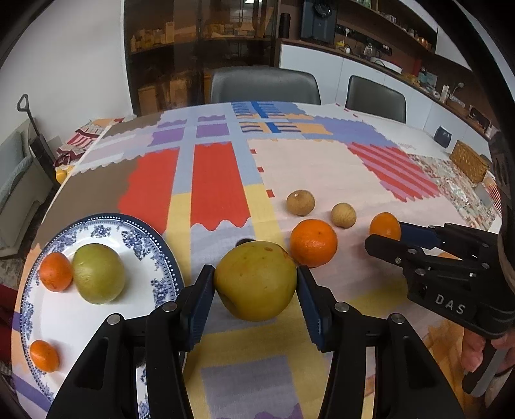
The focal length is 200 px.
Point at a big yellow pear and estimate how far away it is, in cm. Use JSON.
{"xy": [256, 277], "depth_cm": 9.2}
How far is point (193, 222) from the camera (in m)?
0.19
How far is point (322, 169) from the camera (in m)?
0.27
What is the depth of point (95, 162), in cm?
27.0
